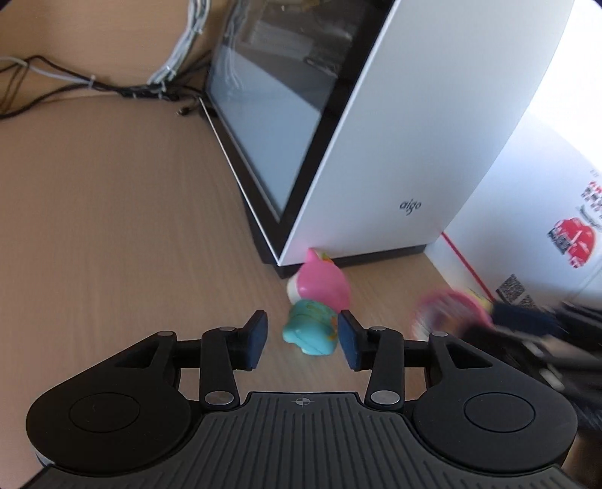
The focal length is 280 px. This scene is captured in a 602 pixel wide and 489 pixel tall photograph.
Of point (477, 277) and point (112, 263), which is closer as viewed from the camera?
point (112, 263)

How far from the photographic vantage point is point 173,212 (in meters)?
0.24

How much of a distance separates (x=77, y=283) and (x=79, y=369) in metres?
0.07

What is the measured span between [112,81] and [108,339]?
434 mm

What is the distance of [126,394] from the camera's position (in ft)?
0.17

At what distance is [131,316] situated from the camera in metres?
0.16

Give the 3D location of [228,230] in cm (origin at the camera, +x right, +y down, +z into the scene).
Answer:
(-6.8, -1.6, 24.4)

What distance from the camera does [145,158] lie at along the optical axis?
0.919 feet

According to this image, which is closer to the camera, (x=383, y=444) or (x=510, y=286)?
(x=383, y=444)

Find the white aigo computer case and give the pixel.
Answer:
[395,151]

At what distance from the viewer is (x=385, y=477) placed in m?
0.04

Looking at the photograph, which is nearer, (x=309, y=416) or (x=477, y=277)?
(x=309, y=416)

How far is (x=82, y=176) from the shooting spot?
225 millimetres

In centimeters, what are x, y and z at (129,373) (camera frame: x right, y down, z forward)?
(-4.8, 3.5, 6.1)

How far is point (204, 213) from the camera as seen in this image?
0.814ft

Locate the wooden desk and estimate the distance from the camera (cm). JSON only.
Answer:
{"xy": [113, 226], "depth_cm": 20.1}

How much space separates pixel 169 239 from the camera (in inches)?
8.44

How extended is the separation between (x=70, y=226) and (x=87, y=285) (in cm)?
7.1

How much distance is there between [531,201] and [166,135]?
43.3cm
